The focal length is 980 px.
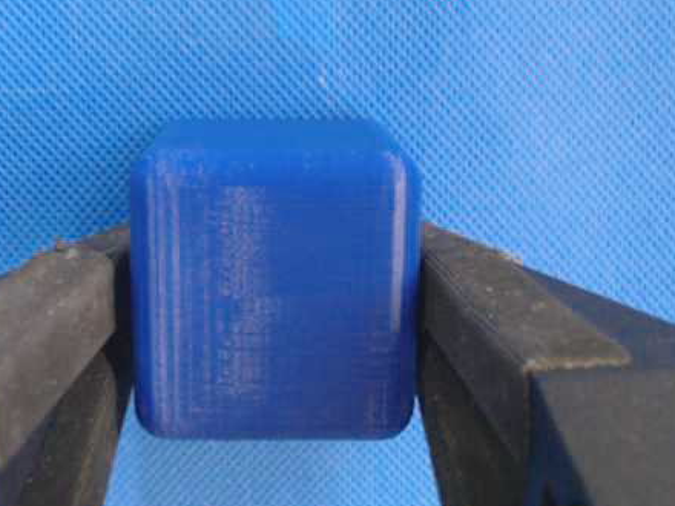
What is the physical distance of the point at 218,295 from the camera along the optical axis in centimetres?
12.6

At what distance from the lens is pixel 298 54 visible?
159 millimetres

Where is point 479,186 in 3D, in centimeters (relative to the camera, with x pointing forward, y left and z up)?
(16.9, -2.4, 1.1)

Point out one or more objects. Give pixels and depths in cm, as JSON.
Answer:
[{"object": "blue block", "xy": [276, 278], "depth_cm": 12.7}]

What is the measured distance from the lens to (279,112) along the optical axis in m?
0.162

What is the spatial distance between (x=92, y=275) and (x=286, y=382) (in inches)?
1.14

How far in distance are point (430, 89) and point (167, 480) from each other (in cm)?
8.5

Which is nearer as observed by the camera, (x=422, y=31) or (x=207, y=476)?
(x=422, y=31)

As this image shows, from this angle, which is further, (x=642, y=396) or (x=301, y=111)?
(x=301, y=111)

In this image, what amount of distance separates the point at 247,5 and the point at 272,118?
0.019 meters

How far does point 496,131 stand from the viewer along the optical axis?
0.166 meters

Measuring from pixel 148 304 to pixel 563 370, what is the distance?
5.6 centimetres

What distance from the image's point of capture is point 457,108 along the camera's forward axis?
0.165 m

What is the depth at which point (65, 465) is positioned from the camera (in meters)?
0.126

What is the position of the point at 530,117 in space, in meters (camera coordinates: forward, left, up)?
(0.166, -0.032, 0.023)

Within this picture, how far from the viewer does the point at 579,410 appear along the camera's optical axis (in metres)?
0.091

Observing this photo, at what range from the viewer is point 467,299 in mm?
119

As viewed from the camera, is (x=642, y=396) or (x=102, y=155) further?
(x=102, y=155)
